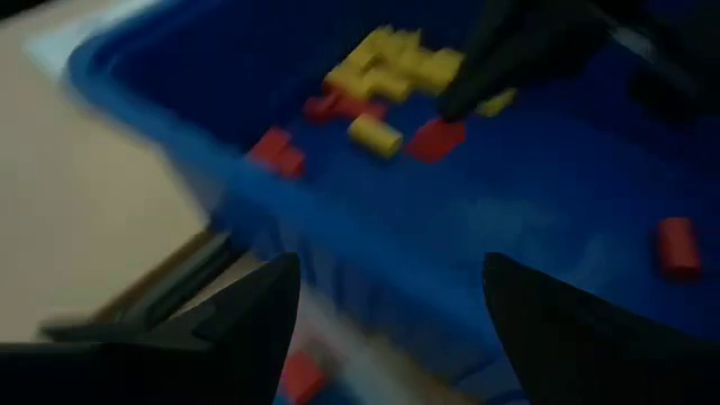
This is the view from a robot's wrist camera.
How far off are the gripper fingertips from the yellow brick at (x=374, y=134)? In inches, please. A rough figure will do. My estimate: 14 inches.
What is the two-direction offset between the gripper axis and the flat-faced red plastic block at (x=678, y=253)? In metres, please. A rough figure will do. It's 0.31 metres to the right and 0.12 metres down in the gripper's frame.
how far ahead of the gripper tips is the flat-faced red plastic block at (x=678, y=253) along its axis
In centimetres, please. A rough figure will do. Looks like 23 centimetres.
